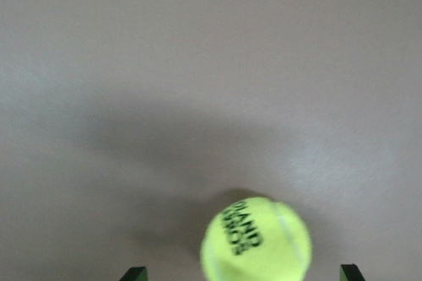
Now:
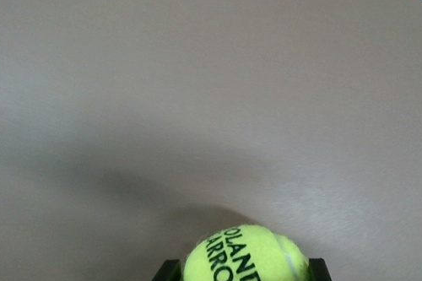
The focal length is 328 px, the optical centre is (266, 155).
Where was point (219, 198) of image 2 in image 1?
[215, 172]
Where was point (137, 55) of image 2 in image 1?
[129, 49]
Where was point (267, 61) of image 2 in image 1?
[248, 45]
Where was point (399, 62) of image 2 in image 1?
[369, 35]
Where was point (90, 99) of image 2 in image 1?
[93, 93]
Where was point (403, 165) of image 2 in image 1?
[376, 131]
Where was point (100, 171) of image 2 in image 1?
[110, 156]
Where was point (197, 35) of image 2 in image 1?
[182, 26]
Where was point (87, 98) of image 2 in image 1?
[90, 93]
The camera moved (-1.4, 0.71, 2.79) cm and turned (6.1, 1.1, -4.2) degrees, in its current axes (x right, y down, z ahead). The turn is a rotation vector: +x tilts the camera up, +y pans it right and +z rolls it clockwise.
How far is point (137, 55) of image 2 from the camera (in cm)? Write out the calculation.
Match in image 1: (129, 49)
Lens distortion: small
With the camera's turn undone = (129, 49) rotated by (-6.1, -1.1, 4.2) degrees = (132, 76)
Parallax in y = 76 - 55 = 21 px
Pixels from centre = 76 - 155 = -79 px
Depth = (focal length * move down - pixels from centre * move ahead) / parallax = (328 * 0.71 - (-79) * 2.79) / 21 = (232.88 - (-220.41)) / 21 = 453.29 / 21 = 21.6 cm
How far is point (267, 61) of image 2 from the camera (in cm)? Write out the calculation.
Match in image 1: (248, 45)
Lens distortion: small
With the camera's turn undone = (248, 45) rotated by (-6.1, -1.1, 4.2) degrees = (249, 81)
Parallax in y = 81 - 61 = 20 px
Pixels from centre = 81 - 155 = -74 px
Depth = (focal length * move down - pixels from centre * move ahead) / parallax = (328 * 0.71 - (-74) * 2.79) / 20 = (232.88 - (-206.46)) / 20 = 439.34 / 20 = 22.0 cm
